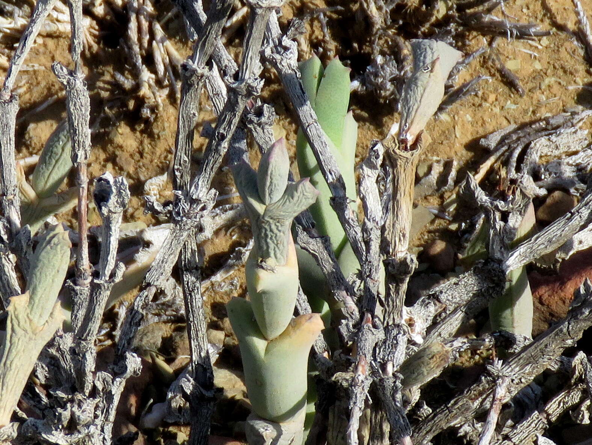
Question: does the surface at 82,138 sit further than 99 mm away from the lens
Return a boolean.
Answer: true

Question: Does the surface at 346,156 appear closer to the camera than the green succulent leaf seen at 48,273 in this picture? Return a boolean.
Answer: false

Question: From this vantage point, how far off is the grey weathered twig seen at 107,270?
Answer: roughly 20.8 cm

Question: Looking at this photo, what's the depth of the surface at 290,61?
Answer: roughly 25.6 cm

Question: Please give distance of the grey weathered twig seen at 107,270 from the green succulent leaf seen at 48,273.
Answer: roughly 1.8 cm

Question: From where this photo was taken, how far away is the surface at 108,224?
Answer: roughly 20.3 cm

